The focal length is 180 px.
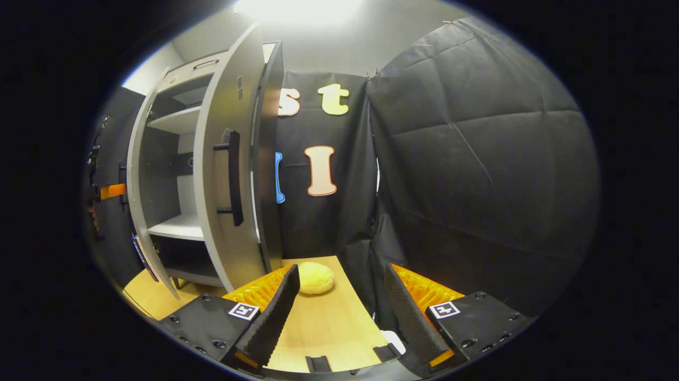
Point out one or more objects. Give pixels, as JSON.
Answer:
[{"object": "wooden table", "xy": [330, 331]}]

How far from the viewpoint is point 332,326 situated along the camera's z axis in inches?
13.87

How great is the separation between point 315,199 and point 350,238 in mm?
275

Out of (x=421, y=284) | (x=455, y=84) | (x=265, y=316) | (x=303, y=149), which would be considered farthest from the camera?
(x=303, y=149)

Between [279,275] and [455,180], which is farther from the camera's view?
[455,180]

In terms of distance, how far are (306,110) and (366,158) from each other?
0.402 meters

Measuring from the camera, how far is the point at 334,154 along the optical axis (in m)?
0.805

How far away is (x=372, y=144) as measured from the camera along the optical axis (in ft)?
2.613

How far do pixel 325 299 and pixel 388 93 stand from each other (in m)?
0.956

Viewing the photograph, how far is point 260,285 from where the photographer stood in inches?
3.74

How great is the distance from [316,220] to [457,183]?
2.061ft

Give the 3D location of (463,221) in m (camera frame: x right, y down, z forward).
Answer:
(0.346, 0.095, 0.390)

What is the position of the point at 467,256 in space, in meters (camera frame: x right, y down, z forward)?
(0.367, 0.213, 0.364)

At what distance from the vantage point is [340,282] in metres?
0.591

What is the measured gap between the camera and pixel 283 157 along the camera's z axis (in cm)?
73.9

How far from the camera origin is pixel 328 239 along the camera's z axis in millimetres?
846

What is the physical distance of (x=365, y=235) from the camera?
0.809 metres

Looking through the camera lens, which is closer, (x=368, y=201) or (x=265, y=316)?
(x=265, y=316)
